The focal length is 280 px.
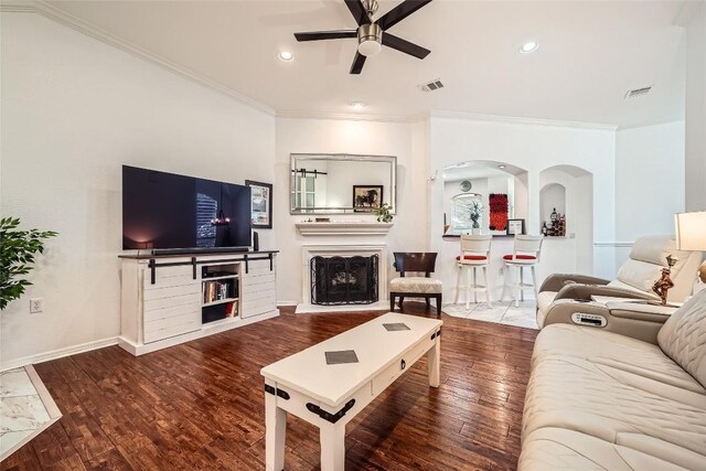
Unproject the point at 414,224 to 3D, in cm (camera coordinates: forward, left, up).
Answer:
(435, -94, 17)

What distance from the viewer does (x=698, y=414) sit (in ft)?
3.00

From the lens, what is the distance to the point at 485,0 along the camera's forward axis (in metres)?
2.16

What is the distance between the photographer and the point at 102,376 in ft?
6.84

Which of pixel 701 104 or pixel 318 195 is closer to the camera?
pixel 701 104

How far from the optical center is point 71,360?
2346 millimetres

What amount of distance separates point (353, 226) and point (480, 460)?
3.08m

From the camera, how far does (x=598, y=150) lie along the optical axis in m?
4.61

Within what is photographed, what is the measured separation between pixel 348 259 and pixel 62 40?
357cm

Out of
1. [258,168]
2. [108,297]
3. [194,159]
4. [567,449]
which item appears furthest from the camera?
[258,168]

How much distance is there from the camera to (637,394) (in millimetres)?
1018

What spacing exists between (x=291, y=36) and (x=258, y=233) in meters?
2.35

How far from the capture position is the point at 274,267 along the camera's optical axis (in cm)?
365

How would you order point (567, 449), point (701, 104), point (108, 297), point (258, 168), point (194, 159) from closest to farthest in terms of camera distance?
point (567, 449) < point (701, 104) < point (108, 297) < point (194, 159) < point (258, 168)

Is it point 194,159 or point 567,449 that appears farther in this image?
point 194,159

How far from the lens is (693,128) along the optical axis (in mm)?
2209

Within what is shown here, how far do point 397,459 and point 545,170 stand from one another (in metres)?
5.09

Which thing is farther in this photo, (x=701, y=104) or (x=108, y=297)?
(x=108, y=297)

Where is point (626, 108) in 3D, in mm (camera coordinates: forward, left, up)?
(3949, -3795, 1763)

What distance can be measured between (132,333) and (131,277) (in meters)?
0.50

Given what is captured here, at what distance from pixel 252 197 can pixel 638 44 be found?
4.41 metres

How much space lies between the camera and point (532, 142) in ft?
14.6

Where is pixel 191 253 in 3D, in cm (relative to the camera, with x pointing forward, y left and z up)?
(299, 170, -19)
